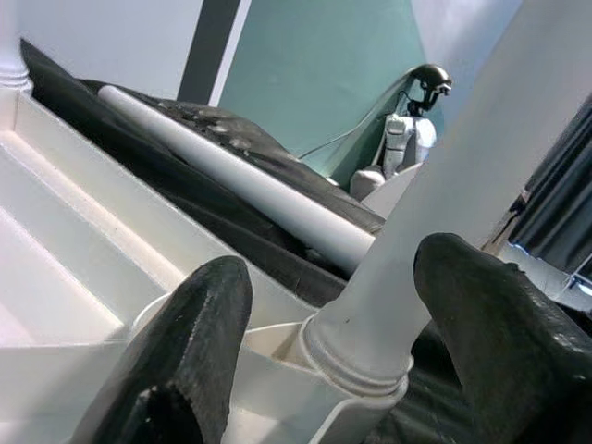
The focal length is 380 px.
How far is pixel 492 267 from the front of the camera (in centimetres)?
7.7

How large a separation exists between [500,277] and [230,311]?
55 millimetres

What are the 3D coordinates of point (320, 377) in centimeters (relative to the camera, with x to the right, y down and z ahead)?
(1.0, 6.7, 16.4)

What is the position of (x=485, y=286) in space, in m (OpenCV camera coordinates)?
(0.036, 0.012, 0.074)

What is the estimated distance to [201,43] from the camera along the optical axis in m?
0.84

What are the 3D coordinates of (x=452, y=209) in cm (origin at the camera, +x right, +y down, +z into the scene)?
(5.7, -0.5, 13.9)

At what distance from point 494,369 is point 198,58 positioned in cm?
91.8

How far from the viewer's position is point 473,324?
7.4cm

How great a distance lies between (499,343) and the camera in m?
0.07

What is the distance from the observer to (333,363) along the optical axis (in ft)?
0.54

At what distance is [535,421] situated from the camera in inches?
2.31

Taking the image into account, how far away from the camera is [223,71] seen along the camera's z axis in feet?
2.94

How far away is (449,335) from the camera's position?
0.08 m

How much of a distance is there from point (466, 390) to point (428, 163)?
9.1 cm

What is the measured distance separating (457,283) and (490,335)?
1.7cm

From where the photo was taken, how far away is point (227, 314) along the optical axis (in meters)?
0.08

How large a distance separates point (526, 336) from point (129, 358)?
6.5 cm
